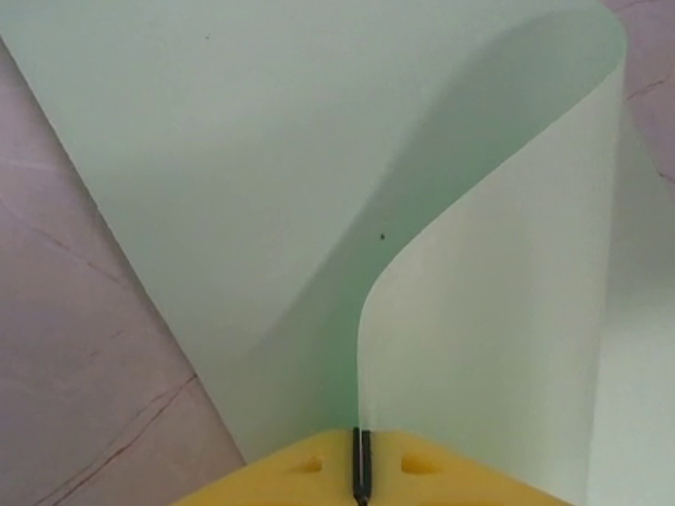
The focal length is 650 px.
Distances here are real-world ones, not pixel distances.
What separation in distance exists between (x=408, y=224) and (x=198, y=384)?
40mm

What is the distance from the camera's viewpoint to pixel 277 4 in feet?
0.320

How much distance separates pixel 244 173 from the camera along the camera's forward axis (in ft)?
0.309

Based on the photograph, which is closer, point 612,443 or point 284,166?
point 284,166

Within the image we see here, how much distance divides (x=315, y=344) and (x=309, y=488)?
26 millimetres

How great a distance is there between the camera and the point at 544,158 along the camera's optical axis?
116mm

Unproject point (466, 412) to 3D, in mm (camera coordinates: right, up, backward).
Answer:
(21, -26, -107)

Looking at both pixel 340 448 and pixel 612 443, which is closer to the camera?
pixel 340 448

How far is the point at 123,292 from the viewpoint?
87 millimetres

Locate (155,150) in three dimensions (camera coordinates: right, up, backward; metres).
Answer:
(-0.025, 0.014, -0.089)

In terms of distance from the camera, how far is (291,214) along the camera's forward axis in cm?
9.7

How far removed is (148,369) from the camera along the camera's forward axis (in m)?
0.088

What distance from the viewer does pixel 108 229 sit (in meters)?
0.087

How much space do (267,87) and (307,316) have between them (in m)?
0.034

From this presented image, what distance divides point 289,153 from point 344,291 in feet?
0.073

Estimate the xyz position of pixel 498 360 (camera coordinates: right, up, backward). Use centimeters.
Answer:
(2.7, -1.8, -11.0)

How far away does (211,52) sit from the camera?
9.3 centimetres

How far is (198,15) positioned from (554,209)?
2.71 inches

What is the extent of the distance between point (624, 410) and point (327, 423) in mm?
60

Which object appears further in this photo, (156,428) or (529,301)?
(529,301)

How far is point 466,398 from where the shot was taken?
0.350 feet
